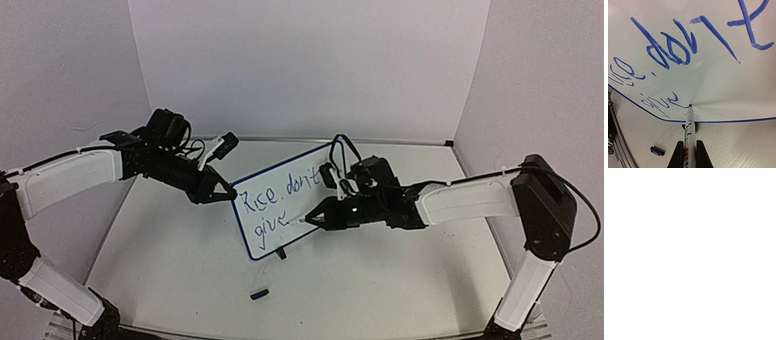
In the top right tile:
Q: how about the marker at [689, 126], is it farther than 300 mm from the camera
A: No.
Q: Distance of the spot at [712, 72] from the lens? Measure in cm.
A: Roughly 9.3 cm.
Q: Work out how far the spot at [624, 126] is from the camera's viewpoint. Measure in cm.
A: Roughly 37.7 cm.
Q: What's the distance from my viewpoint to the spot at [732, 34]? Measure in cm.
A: Roughly 6.2 cm.
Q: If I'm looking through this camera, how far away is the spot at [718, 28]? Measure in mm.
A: Roughly 62 mm.
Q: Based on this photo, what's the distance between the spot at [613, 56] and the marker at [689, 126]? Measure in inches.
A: Roughly 4.1 in.
